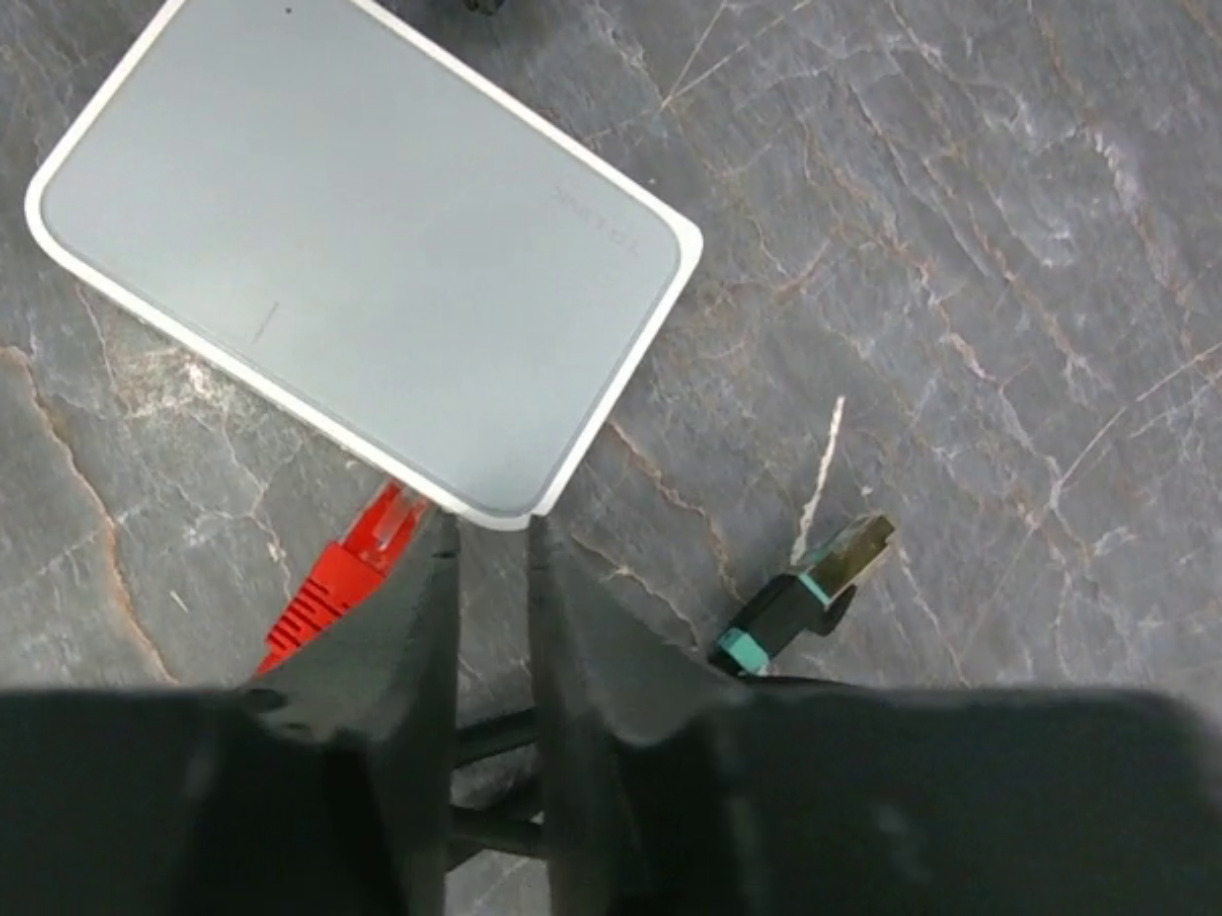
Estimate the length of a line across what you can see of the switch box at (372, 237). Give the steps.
Actual size ≈ 11.0 cm
Opposite edges: (118, 67), (615, 399)
Size in the image = √((615 - 118)² + (399 - 67)²) = 598 px
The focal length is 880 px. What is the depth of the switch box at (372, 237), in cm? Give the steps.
Distance from the camera = focal length × actual size / size in the image = 880 × 11.0 / 598 = 16.2 cm
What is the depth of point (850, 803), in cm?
3.2
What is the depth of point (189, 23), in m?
0.158
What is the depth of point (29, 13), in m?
0.166
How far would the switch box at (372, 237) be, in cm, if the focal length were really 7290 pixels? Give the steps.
Distance from the camera = focal length × actual size / size in the image = 7290 × 11.0 / 598 = 134.1 cm
